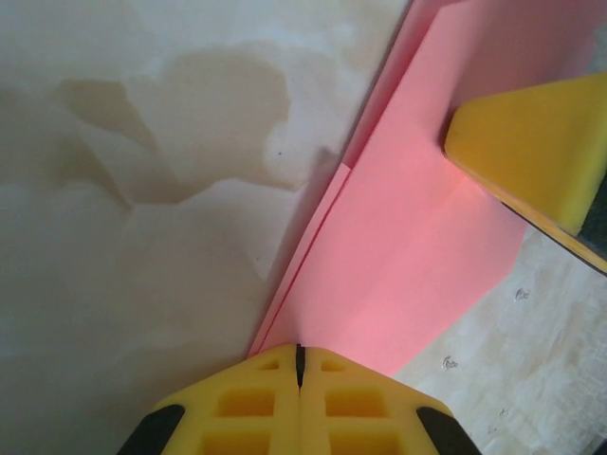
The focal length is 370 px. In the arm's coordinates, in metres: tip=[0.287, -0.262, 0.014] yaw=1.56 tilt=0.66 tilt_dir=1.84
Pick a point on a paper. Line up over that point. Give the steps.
Paper: pixel (408, 256)
Where the gripper would land: (294, 361)
Gap right in the image ≈ 0.040 m
Gap up in the image ≈ 0.021 m
Image right, in the arm's axes = (cos(yaw), sin(yaw)) = (cos(1.56), sin(1.56)) = (0.011, 1.000)
Image up, in the arm's axes = (-sin(yaw), cos(yaw)) = (-1.000, 0.011)
Move = gap right × image right + gap up × image up = 0.040 × (0.011, 1.000) + 0.021 × (-1.000, 0.011) = (-0.021, 0.040) m
Target = tip + move = (0.287, -0.262) + (-0.021, 0.040) = (0.266, -0.222) m
Length of the move = √((-0.021)² + 0.040²) = 0.045 m
Lined up already (within 0.02 m)? 0.045 ≥ 0.02, so no
